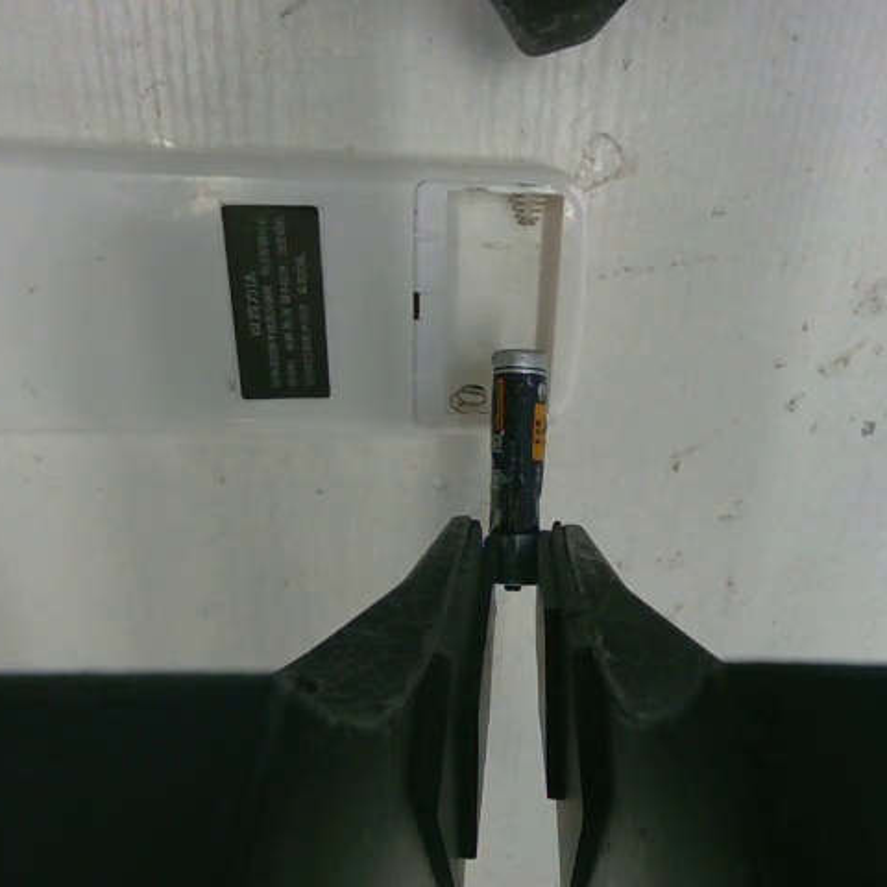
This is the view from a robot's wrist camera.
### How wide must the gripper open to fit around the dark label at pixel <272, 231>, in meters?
0.017 m

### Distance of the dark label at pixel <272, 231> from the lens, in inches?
5.7 in

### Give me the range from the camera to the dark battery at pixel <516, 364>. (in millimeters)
142 mm

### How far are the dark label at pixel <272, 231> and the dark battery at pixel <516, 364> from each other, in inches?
2.0 in

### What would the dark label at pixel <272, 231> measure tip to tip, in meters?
0.036 m

